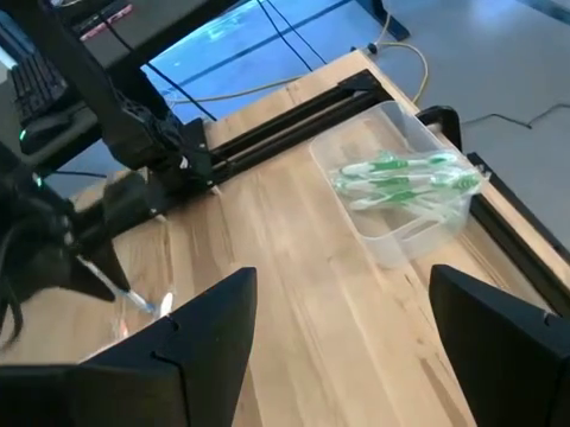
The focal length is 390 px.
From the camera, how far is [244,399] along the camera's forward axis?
430 mm

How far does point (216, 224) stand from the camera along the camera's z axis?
0.616 metres

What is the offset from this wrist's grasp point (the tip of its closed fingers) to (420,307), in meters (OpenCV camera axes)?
(0.131, 0.085, 0.303)

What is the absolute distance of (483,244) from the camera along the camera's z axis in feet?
1.391

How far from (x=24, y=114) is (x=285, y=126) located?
26.89 inches

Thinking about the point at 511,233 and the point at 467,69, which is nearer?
the point at 511,233

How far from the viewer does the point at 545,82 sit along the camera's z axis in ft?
5.289

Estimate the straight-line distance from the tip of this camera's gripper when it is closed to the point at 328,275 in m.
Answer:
0.381

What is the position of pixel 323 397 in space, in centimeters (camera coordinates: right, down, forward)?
(4.1, 19.3, 39.7)

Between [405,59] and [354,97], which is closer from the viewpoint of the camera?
[354,97]

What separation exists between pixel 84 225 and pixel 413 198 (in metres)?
0.341

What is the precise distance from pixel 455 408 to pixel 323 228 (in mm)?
268

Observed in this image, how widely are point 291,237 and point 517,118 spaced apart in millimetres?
1482

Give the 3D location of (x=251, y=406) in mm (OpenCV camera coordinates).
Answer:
(-36, 212, 422)

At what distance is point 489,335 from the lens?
2.87 inches

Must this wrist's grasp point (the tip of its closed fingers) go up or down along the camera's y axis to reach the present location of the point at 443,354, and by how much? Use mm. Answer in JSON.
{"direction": "down", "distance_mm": 124}

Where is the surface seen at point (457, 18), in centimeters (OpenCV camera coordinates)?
(100.7, -113.9, 214.5)

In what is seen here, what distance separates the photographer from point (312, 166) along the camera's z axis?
61.2 cm

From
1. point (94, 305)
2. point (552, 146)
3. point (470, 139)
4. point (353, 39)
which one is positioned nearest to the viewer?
point (94, 305)

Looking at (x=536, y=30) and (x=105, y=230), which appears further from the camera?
(x=536, y=30)

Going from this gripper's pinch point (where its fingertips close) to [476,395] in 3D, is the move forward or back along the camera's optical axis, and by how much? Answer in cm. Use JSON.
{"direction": "back", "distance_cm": 2.9}

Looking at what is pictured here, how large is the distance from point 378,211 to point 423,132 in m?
0.116

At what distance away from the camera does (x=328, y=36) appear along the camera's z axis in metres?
2.568

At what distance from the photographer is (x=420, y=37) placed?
2.172m

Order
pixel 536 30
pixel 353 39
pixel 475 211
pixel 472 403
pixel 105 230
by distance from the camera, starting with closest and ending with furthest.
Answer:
pixel 472 403
pixel 105 230
pixel 475 211
pixel 536 30
pixel 353 39

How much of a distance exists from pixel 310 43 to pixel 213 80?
75.2 centimetres

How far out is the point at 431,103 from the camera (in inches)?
71.36
